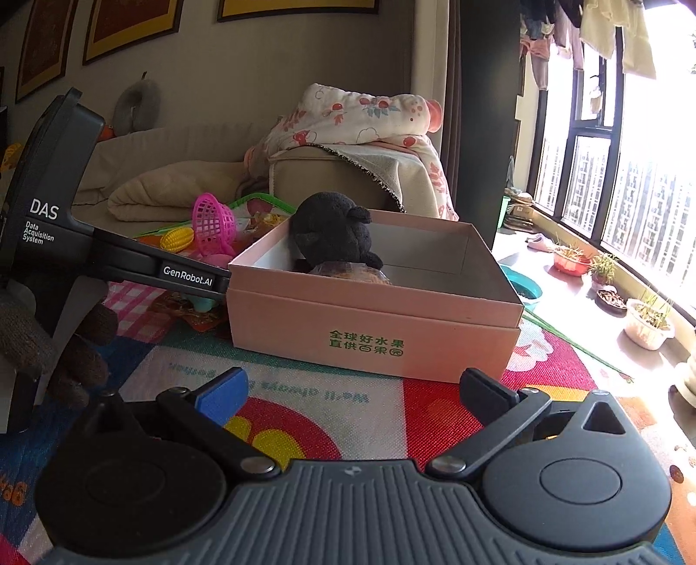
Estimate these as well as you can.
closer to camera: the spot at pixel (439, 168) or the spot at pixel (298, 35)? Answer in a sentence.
Of the spot at pixel (298, 35) and the spot at pixel (439, 168), the one nearer the lens is the spot at pixel (439, 168).
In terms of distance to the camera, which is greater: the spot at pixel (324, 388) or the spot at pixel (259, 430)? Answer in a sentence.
Between the spot at pixel (259, 430) and the spot at pixel (324, 388), the one that lies farther from the camera is the spot at pixel (324, 388).
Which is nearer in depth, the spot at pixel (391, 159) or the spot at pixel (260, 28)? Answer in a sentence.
The spot at pixel (391, 159) and the spot at pixel (260, 28) differ in depth, and the closer of them is the spot at pixel (391, 159).
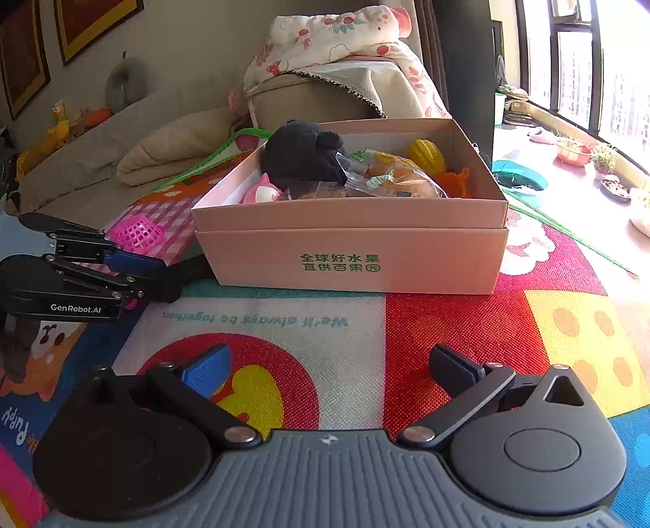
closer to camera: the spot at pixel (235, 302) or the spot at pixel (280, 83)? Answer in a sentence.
Of the spot at pixel (280, 83) and the spot at pixel (235, 302), the one nearer the lens is the spot at pixel (235, 302).
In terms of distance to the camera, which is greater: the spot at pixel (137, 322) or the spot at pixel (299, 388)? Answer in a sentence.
Between the spot at pixel (299, 388) and the spot at pixel (137, 322), the one that lies farther from the camera is the spot at pixel (137, 322).
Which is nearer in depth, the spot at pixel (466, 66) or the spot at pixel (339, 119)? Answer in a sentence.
The spot at pixel (466, 66) and the spot at pixel (339, 119) differ in depth, and the closer of them is the spot at pixel (339, 119).
